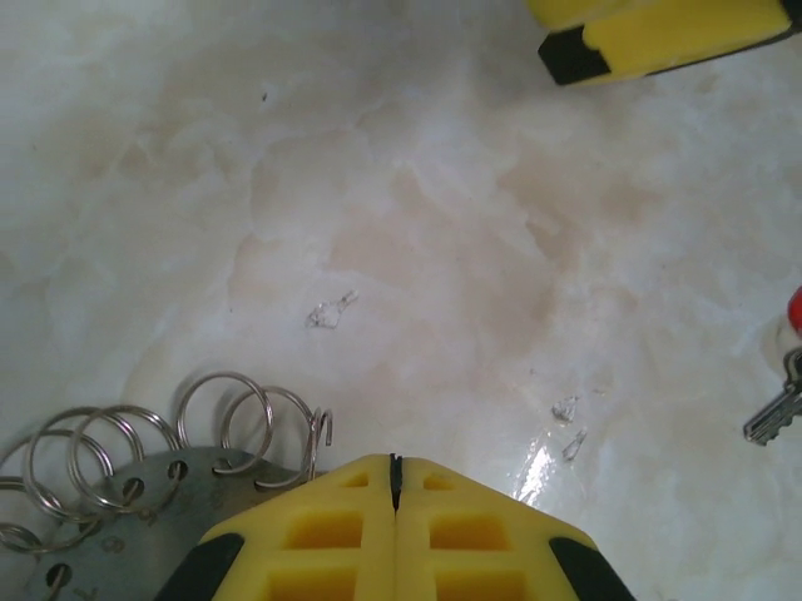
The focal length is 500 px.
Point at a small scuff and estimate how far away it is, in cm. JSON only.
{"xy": [327, 313], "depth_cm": 13.2}
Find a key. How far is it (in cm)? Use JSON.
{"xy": [778, 413], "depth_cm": 16.0}
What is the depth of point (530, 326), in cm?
14.8
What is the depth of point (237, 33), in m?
0.159
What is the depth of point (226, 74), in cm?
15.2
